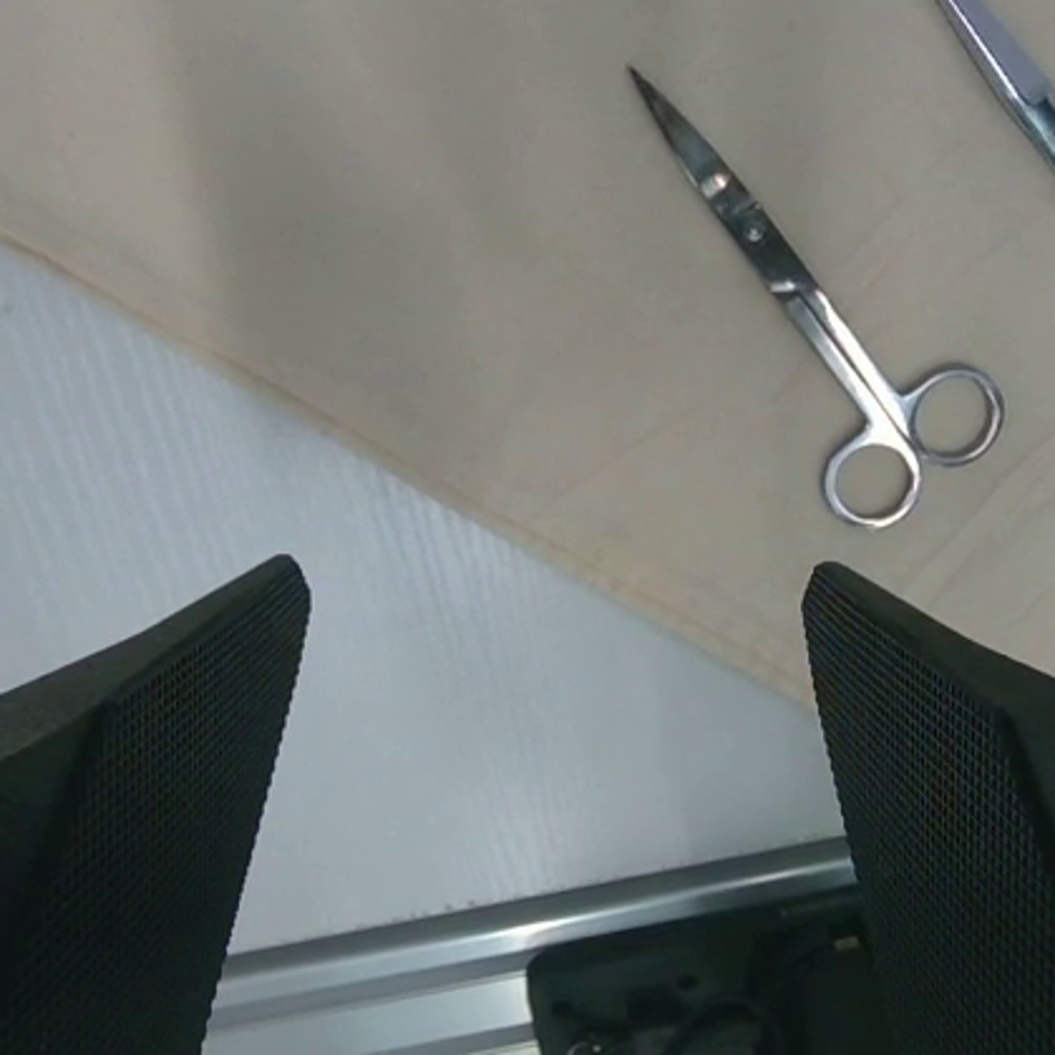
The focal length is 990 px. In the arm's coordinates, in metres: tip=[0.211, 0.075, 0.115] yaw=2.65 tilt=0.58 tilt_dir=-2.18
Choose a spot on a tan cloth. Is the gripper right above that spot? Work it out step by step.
Tan cloth: pixel (305, 101)
Spot straight below the gripper: (526, 423)
Gap right in the picture ≈ -0.049 m
Gap up in the picture ≈ 0.077 m
Picture right, in the arm's axes = (cos(yaw), sin(yaw)) = (cos(2.65), sin(2.65)) = (-0.882, 0.472)
Picture up, in the arm's axes = (-sin(yaw), cos(yaw)) = (-0.472, -0.882)
Move = gap right × picture right + gap up × picture up = -0.049 × (-0.882, 0.472) + 0.077 × (-0.472, -0.882) = (0.007, -0.091) m
Target = tip + move = (0.211, 0.075) + (0.007, -0.091) = (0.218, -0.016) m
Distance to move = √(0.007² + (-0.091)²) = 0.091 m
Lined up (within 0.02 m)? 0.091 ≥ 0.02, so no
